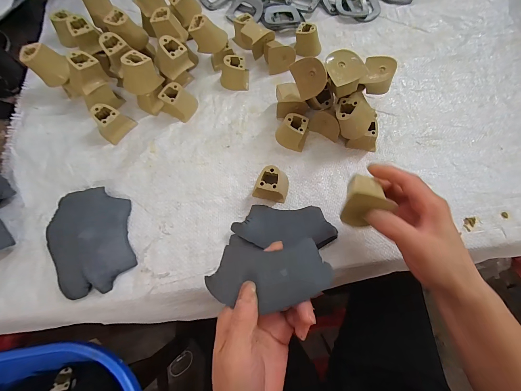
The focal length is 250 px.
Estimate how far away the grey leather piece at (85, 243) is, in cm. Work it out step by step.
Edge pixels: (84, 190), (84, 296)
Real size ≈ 12.6 cm
Apparent size = 296 − 190 = 106 px
Depth = focal length × real size / apparent size = 250 × 12.6 / 106 = 29.7 cm
